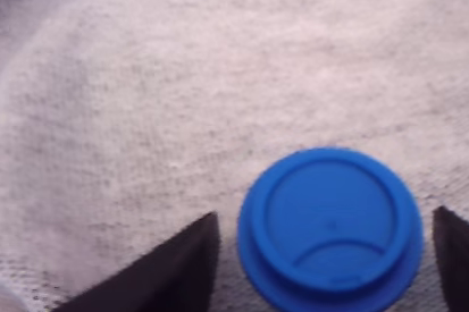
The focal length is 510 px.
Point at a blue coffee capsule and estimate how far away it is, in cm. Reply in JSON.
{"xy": [331, 239], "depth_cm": 9.3}
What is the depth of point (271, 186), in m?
0.099
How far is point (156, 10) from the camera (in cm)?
18.7
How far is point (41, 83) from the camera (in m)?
0.157
